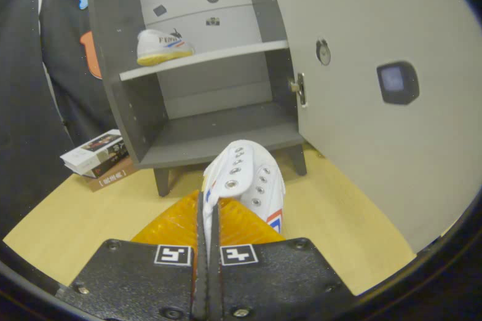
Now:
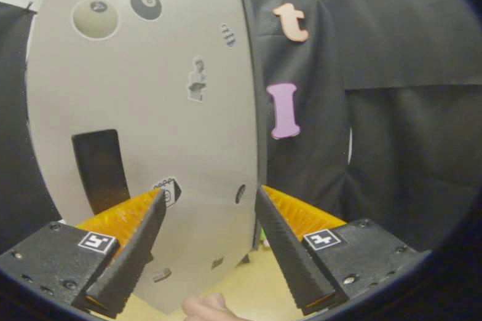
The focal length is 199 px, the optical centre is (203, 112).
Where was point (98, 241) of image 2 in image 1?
on the gripper
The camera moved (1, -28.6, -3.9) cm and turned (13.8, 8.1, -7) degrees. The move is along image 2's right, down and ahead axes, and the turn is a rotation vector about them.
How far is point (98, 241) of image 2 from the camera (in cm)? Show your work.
Match in image 1: it moves with the camera, so can't triangulate
Depth by eye: about 6.1 cm
